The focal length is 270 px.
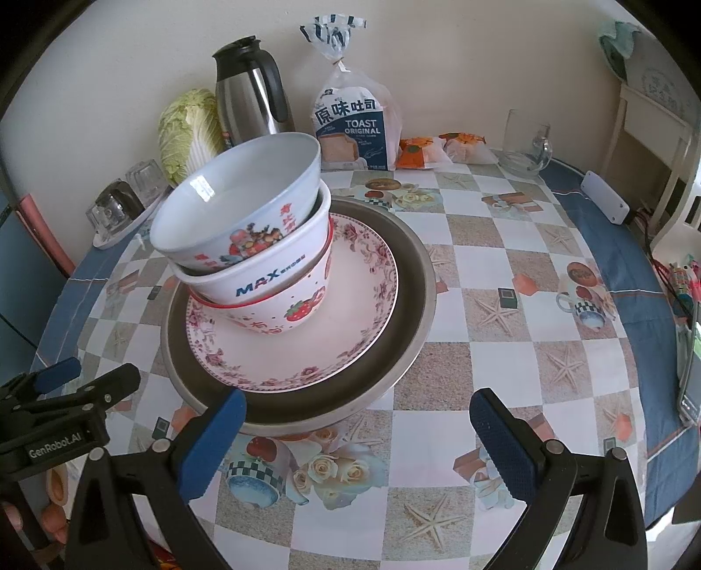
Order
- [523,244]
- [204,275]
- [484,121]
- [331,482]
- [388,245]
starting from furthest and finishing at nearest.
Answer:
1. [484,121]
2. [523,244]
3. [388,245]
4. [331,482]
5. [204,275]

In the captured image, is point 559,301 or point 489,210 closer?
point 559,301

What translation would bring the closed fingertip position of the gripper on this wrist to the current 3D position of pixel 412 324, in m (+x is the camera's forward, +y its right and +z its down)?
(0.046, 0.037, -0.026)

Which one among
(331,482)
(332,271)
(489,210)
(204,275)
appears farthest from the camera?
(489,210)

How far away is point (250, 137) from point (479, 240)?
0.379 meters

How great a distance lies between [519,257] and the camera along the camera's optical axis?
0.271 metres

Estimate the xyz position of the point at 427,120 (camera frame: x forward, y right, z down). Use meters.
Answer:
(0.431, 0.145, -0.379)

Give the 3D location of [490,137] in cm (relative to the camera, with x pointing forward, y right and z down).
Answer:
(42.9, 28.5, -36.2)

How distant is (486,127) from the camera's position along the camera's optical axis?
0.413 m

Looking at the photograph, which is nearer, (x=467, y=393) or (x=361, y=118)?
(x=467, y=393)

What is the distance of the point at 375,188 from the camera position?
36.8 centimetres

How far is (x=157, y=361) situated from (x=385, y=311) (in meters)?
0.259

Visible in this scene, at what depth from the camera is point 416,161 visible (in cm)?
37.6

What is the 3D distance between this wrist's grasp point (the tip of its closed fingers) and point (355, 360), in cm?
3.6

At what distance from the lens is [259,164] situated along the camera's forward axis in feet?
0.538

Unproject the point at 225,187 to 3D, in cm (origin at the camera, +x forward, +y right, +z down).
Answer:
(16.8, -9.6, -9.0)

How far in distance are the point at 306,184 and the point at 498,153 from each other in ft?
1.667

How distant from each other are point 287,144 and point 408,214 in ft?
0.687

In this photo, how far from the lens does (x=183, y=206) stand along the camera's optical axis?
0.148 meters

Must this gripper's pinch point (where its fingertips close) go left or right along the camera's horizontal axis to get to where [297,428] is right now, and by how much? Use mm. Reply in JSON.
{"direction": "left", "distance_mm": 34}

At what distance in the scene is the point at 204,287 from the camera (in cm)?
12.7

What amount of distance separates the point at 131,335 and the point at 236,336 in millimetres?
208

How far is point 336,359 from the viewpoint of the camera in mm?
182

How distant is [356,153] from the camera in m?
0.378

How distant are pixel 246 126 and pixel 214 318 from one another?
1.076 ft

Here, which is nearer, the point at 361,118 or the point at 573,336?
the point at 573,336

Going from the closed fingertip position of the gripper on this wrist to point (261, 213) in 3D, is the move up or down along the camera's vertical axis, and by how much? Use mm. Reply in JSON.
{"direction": "up", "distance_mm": 78}
